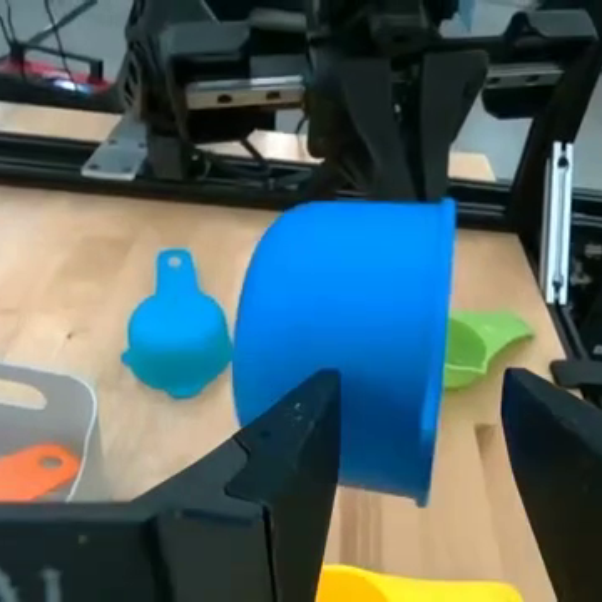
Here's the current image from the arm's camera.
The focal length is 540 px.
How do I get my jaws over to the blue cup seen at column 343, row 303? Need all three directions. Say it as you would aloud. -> two centimetres left, then one centimetre up, then two centimetres forward
